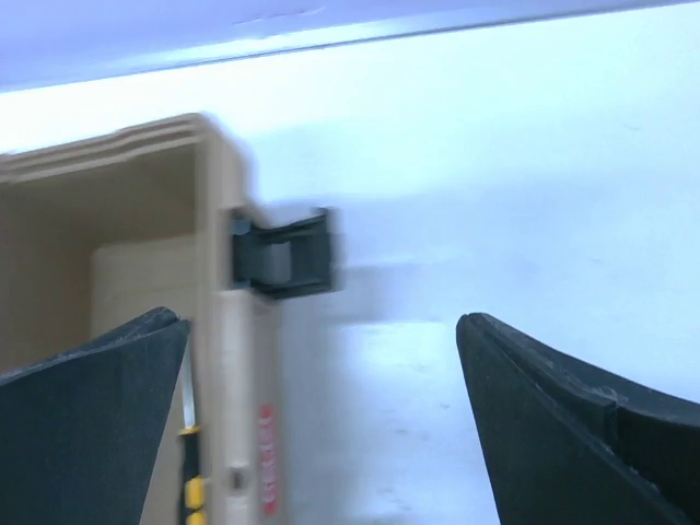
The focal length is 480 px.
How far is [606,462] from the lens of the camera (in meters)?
0.074

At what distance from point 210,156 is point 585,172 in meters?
0.325

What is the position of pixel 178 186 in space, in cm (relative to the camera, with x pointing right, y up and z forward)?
(-13.2, 5.9, 36.0)

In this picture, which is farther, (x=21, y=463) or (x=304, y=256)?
(x=304, y=256)

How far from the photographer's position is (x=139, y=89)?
1.733 ft

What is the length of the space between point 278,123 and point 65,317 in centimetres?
28.0

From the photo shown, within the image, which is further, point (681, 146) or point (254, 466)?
point (681, 146)

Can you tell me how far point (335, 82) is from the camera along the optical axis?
490 millimetres

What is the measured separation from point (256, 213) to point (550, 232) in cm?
25.9

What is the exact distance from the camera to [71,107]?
538 millimetres

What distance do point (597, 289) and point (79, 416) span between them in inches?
16.03

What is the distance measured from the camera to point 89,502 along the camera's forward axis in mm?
90

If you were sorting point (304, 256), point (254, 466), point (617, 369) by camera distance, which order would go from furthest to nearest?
point (617, 369)
point (304, 256)
point (254, 466)

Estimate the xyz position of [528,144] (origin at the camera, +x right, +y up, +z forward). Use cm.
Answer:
(16.3, 10.8, 44.1)

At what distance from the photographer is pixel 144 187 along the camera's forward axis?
35.1 cm

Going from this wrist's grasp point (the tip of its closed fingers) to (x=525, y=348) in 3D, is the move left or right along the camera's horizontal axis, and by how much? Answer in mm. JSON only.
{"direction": "right", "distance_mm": 49}

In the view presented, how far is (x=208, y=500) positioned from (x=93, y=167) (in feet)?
0.739

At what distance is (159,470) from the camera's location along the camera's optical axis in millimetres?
410

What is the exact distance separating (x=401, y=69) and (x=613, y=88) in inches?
7.70

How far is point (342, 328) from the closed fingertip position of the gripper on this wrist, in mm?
282

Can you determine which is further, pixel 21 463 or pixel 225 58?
pixel 225 58

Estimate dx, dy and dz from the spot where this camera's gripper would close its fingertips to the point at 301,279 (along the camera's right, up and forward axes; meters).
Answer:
(-0.021, 0.007, 0.151)

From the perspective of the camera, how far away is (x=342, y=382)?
417mm

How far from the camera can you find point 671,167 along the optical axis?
1.366 ft

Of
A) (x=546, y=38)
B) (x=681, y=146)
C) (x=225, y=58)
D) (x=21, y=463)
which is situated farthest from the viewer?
(x=225, y=58)

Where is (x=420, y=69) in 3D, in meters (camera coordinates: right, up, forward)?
(0.070, 0.193, 0.477)

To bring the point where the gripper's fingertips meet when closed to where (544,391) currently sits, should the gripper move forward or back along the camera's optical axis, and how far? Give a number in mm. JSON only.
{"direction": "back", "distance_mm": 55}
